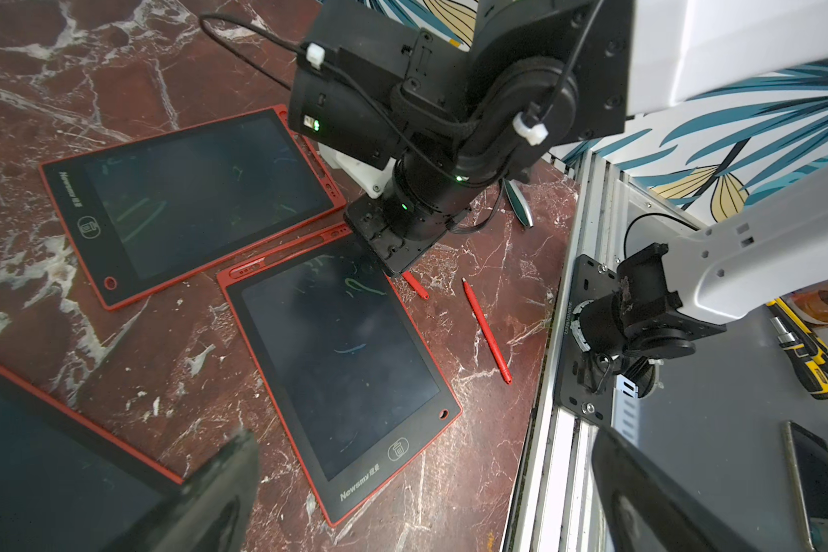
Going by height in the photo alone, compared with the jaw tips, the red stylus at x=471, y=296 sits higher.
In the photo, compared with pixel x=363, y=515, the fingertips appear higher.
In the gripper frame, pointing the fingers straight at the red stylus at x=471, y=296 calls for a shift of 54 mm to the right and 133 mm down.
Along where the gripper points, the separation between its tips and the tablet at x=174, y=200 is 243 mm.
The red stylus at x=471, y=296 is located 300 mm from the end effector's fingertips.
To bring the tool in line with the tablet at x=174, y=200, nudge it left.
